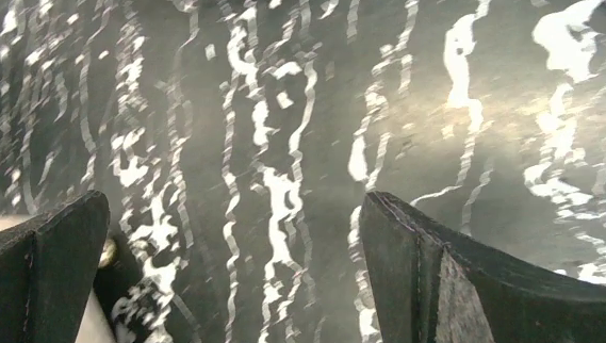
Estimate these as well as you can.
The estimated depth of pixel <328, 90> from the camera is 30.1 centimetres.
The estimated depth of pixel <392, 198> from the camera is 13.9 centimetres.
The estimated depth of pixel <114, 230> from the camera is 36.5 centimetres.
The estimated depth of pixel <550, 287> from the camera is 7.6 centimetres.
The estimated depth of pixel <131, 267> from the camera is 36.0 centimetres.
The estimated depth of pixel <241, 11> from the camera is 31.9 centimetres.
